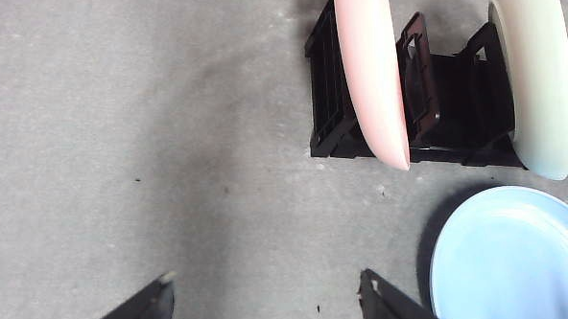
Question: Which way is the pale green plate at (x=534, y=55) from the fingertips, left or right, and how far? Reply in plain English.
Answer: With respect to the gripper tips, the lateral displacement of the pale green plate at (x=534, y=55) is 181 millimeters to the right.

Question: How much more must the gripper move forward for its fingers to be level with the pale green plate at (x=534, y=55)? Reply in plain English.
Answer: Counting only the direction the gripper points, the pale green plate at (x=534, y=55) is ahead of the jaw tips by 205 millimeters.

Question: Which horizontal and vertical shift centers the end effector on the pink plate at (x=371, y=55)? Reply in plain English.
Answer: Relative to where the gripper currently aims, the pink plate at (x=371, y=55) lies 64 millimeters to the right and 49 millimeters up.

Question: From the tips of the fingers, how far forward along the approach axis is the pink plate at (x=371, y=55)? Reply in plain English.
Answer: Moving straight along its axis, the tool tip reaches the level of the pink plate at (x=371, y=55) after 181 millimeters.

